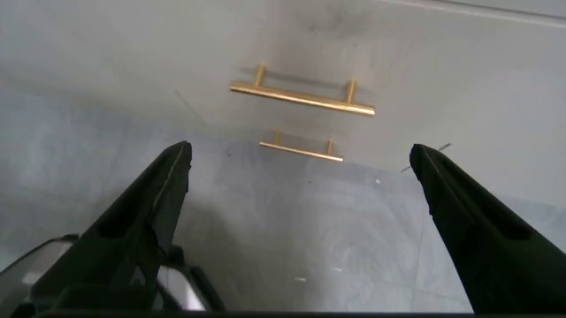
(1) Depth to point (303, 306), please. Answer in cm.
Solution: The camera sees point (303, 306) at a depth of 67.3 centimetres.
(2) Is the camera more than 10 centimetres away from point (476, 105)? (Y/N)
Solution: Y
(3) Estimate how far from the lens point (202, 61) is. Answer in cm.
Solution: Point (202, 61) appears at a camera distance of 33.8 centimetres.
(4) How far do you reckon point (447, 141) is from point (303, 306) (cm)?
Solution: A string stretched from point (447, 141) to point (303, 306) would measure 48.9 centimetres.
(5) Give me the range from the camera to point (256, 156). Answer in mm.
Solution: Looking through the camera, point (256, 156) is about 732 millimetres away.
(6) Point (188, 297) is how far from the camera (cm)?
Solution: From the lens, point (188, 297) is about 46.0 centimetres away.
